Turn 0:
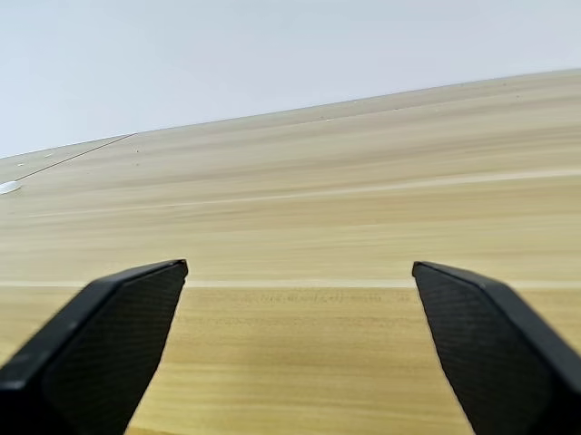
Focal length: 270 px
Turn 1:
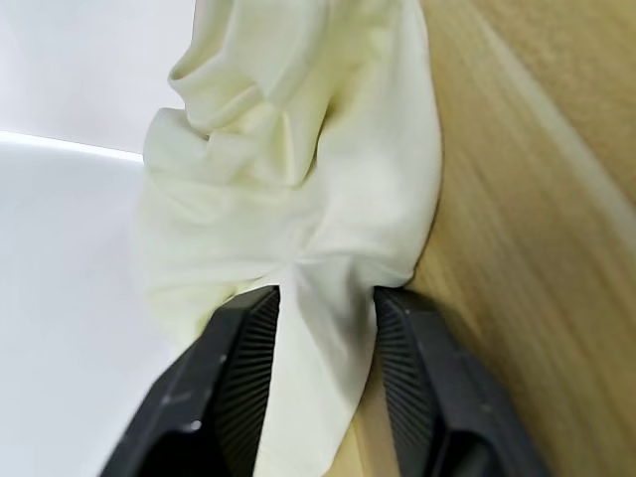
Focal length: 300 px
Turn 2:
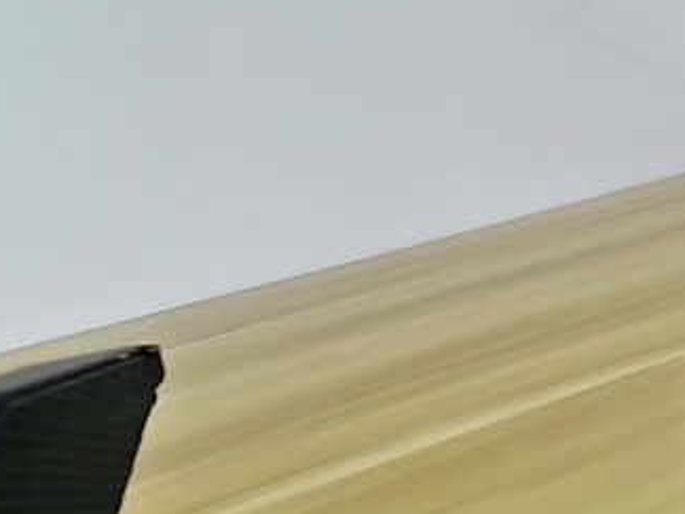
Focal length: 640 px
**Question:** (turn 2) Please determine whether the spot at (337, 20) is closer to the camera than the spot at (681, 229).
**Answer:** Nope.

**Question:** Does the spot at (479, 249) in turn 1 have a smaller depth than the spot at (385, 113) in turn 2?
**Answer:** Yep.

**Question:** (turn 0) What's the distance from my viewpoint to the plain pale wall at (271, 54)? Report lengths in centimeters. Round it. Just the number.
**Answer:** 50

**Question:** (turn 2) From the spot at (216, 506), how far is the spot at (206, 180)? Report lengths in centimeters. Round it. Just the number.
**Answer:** 38

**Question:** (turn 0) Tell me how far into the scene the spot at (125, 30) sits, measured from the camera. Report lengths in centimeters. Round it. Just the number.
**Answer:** 51

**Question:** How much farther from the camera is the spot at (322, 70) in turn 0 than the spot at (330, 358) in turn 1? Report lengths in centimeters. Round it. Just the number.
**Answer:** 41

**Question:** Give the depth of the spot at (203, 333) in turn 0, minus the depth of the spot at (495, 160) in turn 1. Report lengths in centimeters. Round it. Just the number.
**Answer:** 8

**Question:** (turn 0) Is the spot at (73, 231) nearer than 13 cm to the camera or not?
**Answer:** Nope.

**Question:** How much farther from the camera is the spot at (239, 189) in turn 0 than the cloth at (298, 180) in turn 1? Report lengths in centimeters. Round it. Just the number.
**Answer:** 17

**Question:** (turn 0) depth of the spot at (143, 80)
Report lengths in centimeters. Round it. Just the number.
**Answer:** 56

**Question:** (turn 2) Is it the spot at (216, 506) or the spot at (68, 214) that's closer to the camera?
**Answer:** spot at (216, 506)

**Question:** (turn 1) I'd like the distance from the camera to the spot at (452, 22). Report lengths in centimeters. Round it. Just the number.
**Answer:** 8

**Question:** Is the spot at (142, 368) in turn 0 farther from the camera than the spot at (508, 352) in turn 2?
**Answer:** Nope.

